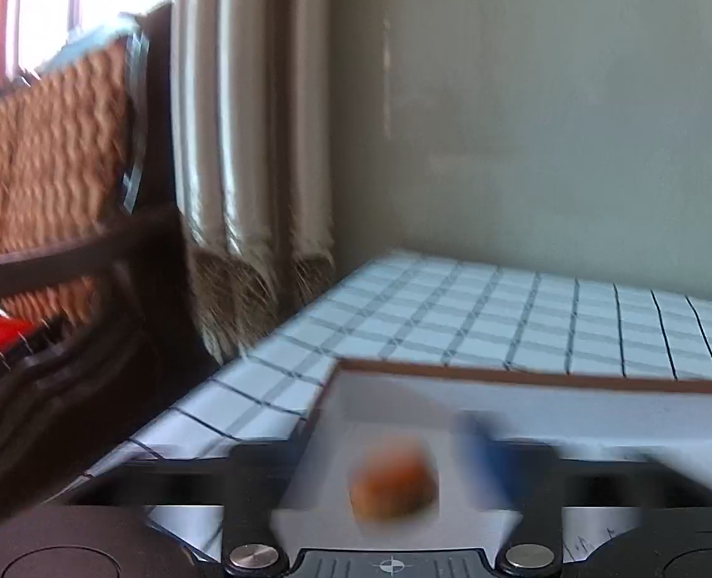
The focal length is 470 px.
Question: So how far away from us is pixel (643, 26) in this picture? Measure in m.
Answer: about 0.406 metres

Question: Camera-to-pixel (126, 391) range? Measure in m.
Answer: about 0.614 metres

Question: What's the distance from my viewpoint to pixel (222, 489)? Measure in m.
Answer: about 0.080 metres

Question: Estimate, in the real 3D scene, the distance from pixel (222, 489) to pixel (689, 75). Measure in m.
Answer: about 0.587 metres

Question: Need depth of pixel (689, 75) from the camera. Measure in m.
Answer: about 0.397 metres

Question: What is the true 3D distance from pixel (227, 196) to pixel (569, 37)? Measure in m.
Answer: about 0.452 metres

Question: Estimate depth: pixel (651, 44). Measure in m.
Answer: about 0.408 metres

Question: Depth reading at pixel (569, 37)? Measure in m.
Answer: about 0.453 metres

